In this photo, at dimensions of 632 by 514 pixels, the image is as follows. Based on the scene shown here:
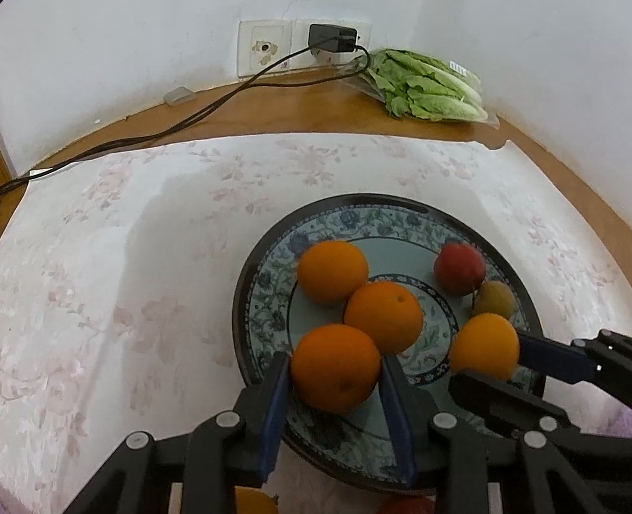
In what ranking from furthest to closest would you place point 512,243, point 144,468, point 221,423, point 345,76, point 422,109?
point 422,109
point 345,76
point 512,243
point 221,423
point 144,468

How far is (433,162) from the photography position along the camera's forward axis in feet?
0.915

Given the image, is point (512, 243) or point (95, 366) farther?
point (512, 243)

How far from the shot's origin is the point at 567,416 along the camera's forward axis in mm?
70

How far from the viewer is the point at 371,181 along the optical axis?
0.240m

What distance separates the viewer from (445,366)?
14.2 cm

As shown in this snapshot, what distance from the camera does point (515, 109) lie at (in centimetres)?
45.4

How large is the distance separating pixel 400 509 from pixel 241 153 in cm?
27.0

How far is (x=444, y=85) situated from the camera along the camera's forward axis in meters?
0.357

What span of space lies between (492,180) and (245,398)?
311 millimetres

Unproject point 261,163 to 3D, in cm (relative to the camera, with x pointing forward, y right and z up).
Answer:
(24.4, -4.6, 7.8)

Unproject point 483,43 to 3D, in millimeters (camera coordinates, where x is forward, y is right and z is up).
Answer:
(428, 318, 434)

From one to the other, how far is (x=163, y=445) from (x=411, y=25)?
752mm

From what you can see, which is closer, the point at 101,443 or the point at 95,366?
the point at 101,443

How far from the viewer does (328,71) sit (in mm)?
454

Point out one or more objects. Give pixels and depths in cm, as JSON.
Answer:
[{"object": "wall socket", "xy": [300, 31], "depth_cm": 37.9}, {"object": "black charger", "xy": [333, 38], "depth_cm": 34.5}, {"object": "wooden table", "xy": [296, 107], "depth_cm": 33.6}, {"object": "pale floral cloth", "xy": [96, 267], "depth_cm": 15.8}, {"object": "orange", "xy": [335, 367], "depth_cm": 10.1}]

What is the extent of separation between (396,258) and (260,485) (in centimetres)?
15.1

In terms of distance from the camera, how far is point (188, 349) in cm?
13.6
